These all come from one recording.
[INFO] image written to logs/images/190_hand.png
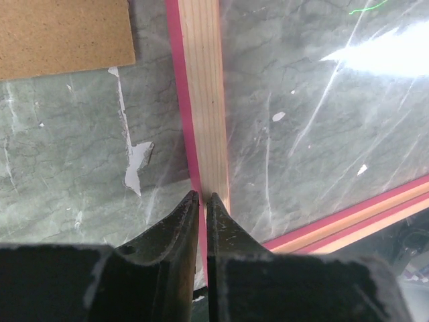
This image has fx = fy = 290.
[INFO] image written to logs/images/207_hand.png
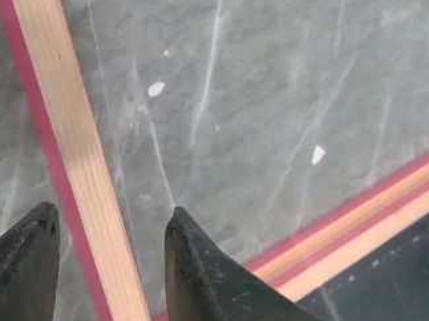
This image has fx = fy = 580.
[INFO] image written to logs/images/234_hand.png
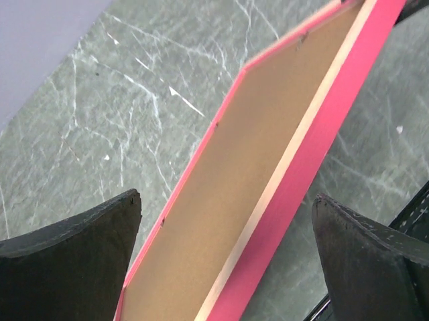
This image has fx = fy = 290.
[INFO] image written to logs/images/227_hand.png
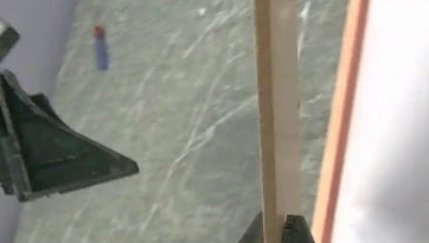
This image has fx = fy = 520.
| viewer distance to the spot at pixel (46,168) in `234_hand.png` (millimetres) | 614 |
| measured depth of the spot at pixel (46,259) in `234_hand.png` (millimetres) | 78 |
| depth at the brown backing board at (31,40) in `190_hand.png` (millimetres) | 99 |
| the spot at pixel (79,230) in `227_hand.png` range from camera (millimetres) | 797 |
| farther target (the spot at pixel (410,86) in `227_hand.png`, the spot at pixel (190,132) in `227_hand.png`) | spot at pixel (190,132) in `227_hand.png` |
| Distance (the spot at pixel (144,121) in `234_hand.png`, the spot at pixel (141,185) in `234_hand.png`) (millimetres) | 121 |
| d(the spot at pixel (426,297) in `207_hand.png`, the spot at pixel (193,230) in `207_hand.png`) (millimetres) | 320 |
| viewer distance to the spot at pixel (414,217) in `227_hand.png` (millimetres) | 456 |
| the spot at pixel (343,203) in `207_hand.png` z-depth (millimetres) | 329 |
